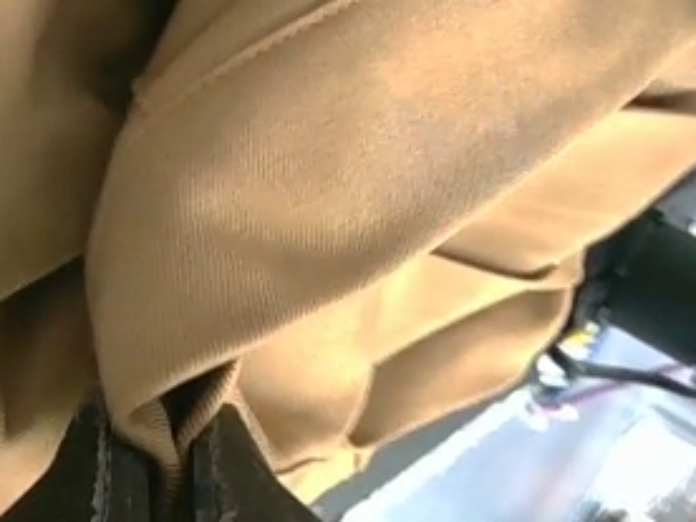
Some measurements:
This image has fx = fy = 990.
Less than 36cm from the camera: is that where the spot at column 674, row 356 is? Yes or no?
No.
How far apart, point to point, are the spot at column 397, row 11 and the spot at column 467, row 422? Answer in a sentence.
The spot at column 397, row 11 and the spot at column 467, row 422 sit about 39cm from each other.
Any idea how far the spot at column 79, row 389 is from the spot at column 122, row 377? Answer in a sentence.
The spot at column 122, row 377 lies at a distance from the spot at column 79, row 389 of about 3cm.
